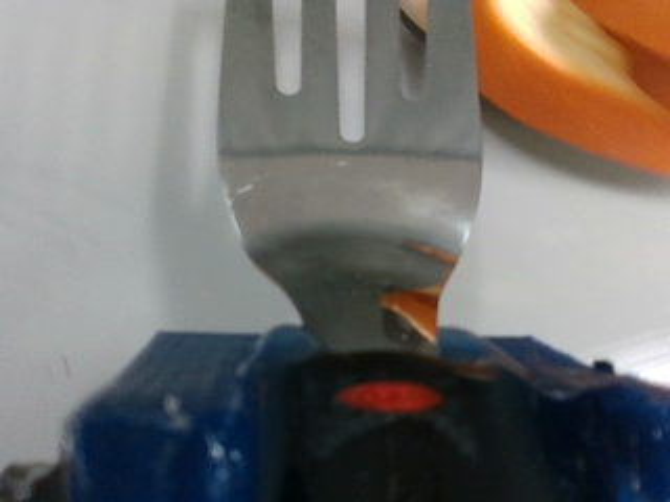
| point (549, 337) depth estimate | 15.5 cm |
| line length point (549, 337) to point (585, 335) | 0.9 cm |
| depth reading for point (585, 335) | 15.6 cm |
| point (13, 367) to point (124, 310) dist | 2.4 cm |
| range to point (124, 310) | 14.3 cm |
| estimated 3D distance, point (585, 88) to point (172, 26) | 10.9 cm |
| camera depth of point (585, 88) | 14.6 cm |
